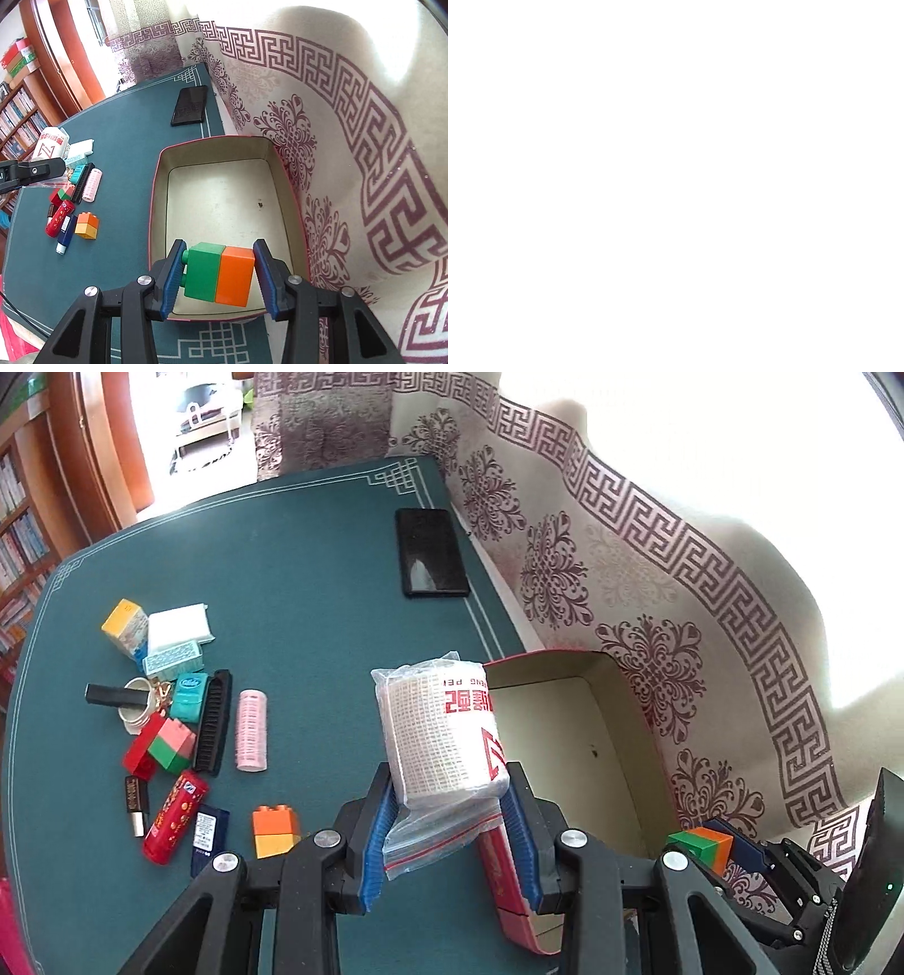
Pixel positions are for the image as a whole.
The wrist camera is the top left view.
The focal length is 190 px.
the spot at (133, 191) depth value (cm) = 31.2
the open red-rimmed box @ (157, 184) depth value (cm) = 25.6
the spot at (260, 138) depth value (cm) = 27.9
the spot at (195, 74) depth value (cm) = 50.9
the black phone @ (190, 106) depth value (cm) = 42.0
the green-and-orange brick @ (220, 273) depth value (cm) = 9.4
